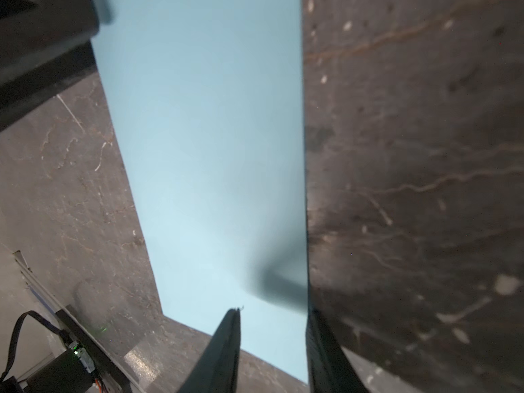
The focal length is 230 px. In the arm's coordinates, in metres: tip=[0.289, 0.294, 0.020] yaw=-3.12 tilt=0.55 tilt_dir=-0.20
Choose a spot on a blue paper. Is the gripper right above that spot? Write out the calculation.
Blue paper: pixel (198, 52)
Where the gripper would land: (282, 304)
Offset right in the image ≈ -0.033 m
Offset up in the image ≈ 0.095 m
Image right, in the arm's axes = (cos(yaw), sin(yaw)) = (cos(-3.12), sin(-3.12)) = (-1.000, -0.022)
Image up, in the arm's axes = (-sin(yaw), cos(yaw)) = (0.022, -1.000)
Move = offset right × image right + offset up × image up = -0.033 × (-1.000, -0.022) + 0.095 × (0.022, -1.000) = (0.035, -0.094) m
Target = tip + move = (0.289, 0.294) + (0.035, -0.094) = (0.324, 0.200) m
Length of the move = √(0.035² + (-0.094)²) = 0.100 m
Lined up (within 0.02 m)? 0.100 ≥ 0.02, so no
